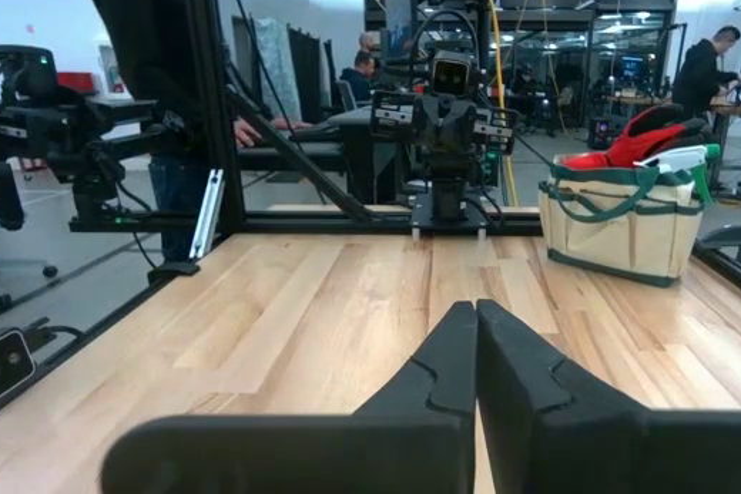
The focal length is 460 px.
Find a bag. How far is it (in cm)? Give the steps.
Position in the image: (620, 214)
Opposite edges: (540, 210), (696, 232)
Size in the image = √((696 − 540)² + (232 − 210)²) = 158 px
Actual size ≈ 19.5 cm
Depth = focal length × actual size ÷ size in the image = 460 × 19.5 ÷ 158 = 56.8 cm
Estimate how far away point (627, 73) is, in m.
5.280
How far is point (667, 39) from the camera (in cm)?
503.7
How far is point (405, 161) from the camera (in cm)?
133.0
